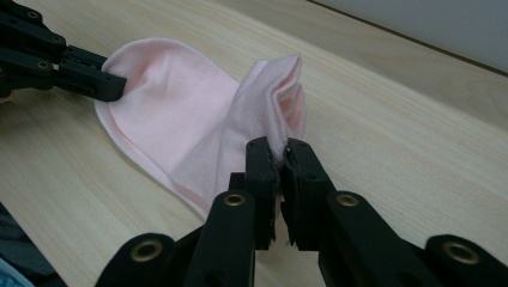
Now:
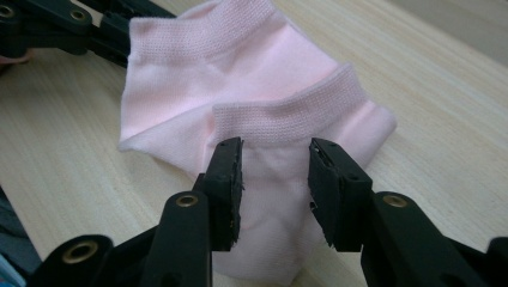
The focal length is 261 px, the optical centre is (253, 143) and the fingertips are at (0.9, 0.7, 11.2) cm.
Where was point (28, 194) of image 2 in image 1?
[27, 208]
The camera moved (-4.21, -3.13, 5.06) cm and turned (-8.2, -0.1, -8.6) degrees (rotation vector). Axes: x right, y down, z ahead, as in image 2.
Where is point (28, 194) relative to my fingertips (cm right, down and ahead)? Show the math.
In image 1: (27, 208)
Lens distortion: small
With the camera's turn undone = (27, 208) rotated by (8.2, 0.1, 8.6) degrees = (27, 136)
Shift in y = 136 - 194 = -58 px
Pixels from centre = 136 - 143 = -7 px
Depth = (focal length · move down - pixels from centre · move ahead) / shift = (261 · (-3.13) - (-7) · 5.06) / (-58) = (-816.93 - (-35.42)) / (-58) = -781.51 / (-58) = 13.5 cm
Right of the camera ≈ -11.8 cm
Down from the camera ≈ 2.7 cm
From the fingertips = (right, down, depth) - fingertips = (-11.8, 2.7, 13.5) - (0.9, 0.7, 11.2) = (-12.7, 2.0, 2.3) cm
Would the fingertips close on that exact spot? no
